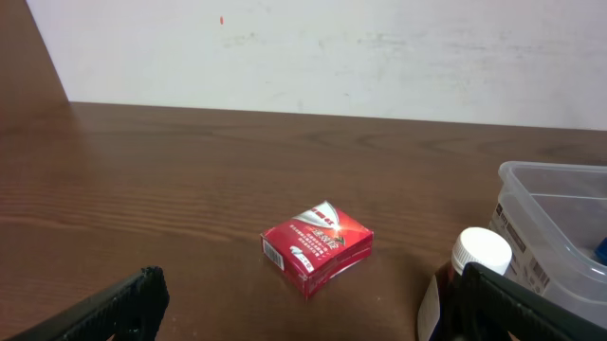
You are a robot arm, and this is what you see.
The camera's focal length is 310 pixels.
> Does the distance from the fingertips to the small red box at column 315, row 245, in a straight line, come to more than 0.09 m?
Yep
> The gripper should line up with the bottle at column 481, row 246; which way should it move sideways?
right
> State whether the container at column 565, row 204 lies to the right or left of the small red box at column 315, row 245 as seen in the image.
right
